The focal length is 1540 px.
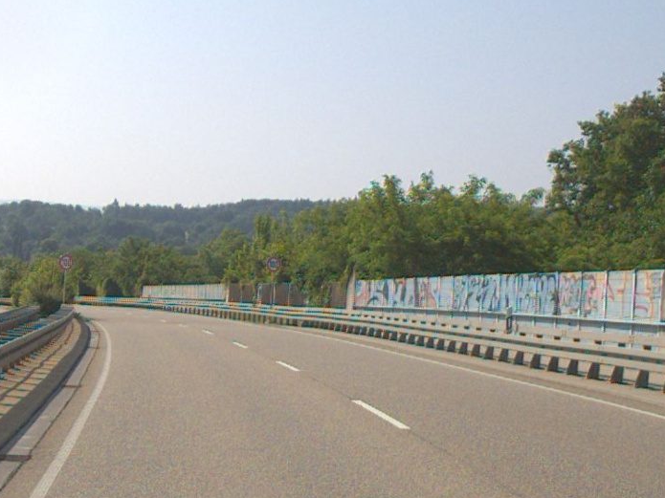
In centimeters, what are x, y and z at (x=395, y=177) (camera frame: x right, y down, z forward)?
(276, -301, 6831)

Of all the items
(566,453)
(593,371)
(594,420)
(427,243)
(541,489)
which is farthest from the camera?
(427,243)

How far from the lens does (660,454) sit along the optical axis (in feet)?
49.7

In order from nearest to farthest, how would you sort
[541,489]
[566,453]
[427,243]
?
[541,489], [566,453], [427,243]

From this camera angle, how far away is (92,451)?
1434cm

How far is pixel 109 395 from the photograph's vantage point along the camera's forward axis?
21.8 meters

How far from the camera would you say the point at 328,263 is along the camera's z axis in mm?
77634

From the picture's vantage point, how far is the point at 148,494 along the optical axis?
11.5m

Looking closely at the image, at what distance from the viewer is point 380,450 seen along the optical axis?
15.0 m

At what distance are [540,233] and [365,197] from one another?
9.35m

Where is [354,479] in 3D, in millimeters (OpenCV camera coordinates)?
(179, 1812, 12733)

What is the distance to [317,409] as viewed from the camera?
64.4 feet

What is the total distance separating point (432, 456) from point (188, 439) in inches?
108

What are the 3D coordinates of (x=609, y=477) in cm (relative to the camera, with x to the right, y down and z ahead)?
(233, 185, 1322)

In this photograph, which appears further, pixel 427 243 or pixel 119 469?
pixel 427 243

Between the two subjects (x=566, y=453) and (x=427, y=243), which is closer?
(x=566, y=453)

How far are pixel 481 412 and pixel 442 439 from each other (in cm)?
377

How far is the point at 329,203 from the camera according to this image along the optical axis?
80065 mm

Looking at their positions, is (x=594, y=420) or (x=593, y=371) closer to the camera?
(x=594, y=420)

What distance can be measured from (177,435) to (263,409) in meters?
3.43

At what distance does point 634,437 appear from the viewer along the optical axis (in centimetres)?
1704

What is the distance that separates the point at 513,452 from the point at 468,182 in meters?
56.0

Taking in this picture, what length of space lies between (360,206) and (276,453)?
54108 mm
